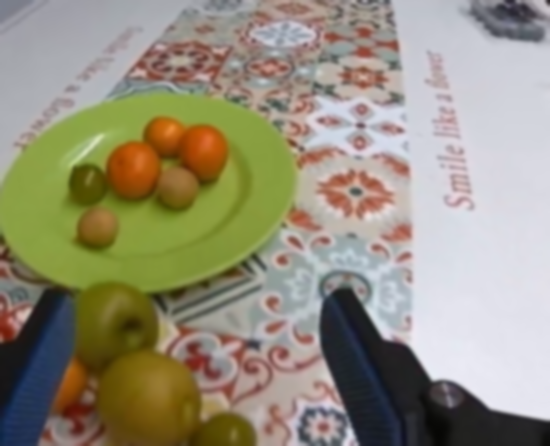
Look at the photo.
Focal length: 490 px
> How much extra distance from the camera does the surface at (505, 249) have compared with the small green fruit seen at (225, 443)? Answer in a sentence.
Taking the small green fruit seen at (225, 443) as the reference, the surface at (505, 249) is farther away by 118mm.
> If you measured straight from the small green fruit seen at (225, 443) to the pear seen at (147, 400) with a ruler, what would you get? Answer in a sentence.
distance from the small green fruit seen at (225, 443) to the pear seen at (147, 400) is roughly 42mm
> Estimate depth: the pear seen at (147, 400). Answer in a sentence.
The camera is separated from the pear seen at (147, 400) by 203mm.
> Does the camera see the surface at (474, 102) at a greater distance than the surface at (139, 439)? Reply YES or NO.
YES.
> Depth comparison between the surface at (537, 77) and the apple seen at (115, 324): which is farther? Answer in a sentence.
Of the surface at (537, 77) and the apple seen at (115, 324), the one with the larger depth is the surface at (537, 77).
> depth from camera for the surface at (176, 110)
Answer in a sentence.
The surface at (176, 110) lies at roughly 415mm from the camera.
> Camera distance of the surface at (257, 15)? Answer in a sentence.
The camera sees the surface at (257, 15) at a depth of 619mm.
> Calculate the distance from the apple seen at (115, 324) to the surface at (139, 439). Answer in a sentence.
distance from the apple seen at (115, 324) to the surface at (139, 439) is roughly 60mm
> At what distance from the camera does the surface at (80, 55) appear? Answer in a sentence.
The z-distance from the camera to the surface at (80, 55) is 543mm.
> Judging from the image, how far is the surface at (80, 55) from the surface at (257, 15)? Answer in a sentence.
The straight-line distance between the surface at (80, 55) and the surface at (257, 15) is 242mm.
